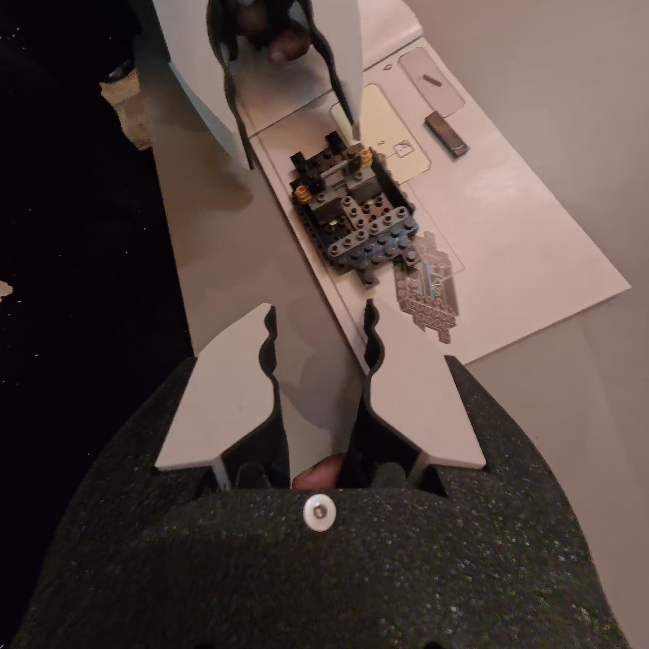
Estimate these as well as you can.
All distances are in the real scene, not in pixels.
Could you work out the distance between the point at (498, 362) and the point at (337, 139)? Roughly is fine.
15cm.
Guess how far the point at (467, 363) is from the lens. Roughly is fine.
14cm.
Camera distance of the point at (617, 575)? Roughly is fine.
11cm.
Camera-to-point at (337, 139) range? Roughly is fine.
16cm.
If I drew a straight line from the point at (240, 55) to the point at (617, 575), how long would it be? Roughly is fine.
37cm.
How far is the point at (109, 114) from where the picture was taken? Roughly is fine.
23cm.
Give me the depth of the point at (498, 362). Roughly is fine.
13cm.
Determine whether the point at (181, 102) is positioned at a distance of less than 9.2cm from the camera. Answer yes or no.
No.
